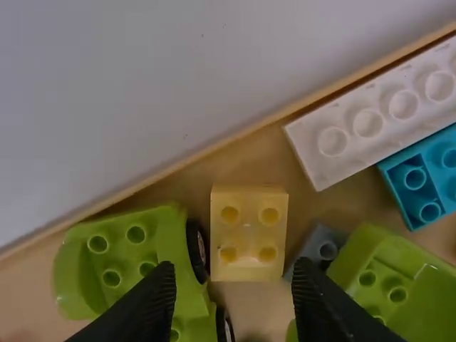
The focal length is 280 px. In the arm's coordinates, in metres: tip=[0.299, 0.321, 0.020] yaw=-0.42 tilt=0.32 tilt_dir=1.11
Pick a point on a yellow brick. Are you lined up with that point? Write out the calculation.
Yellow brick: at (249, 240)
Spot straight below the gripper: (234, 245)
Error right in the image ≈ 0.005 m
Error up in the image ≈ 0.002 m
Image right, in the arm's axes = (cos(yaw), sin(yaw)) = (cos(-0.42), sin(-0.42)) = (0.913, -0.408)
Image up, in the arm's axes = (-sin(yaw), cos(yaw)) = (0.408, 0.913)
Move = error right · image right + error up · image up = 0.005 · (0.913, -0.408) + 0.002 · (0.408, 0.913) = (0.005, 0.000) m
New position = tip + move = (0.299, 0.321) + (0.005, 0.000) = (0.304, 0.321) m
Length of the move = √(0.005² + 0.000²) = 0.005 m
Lined up (within 0.02 m)? 0.005 < 0.02, so yes
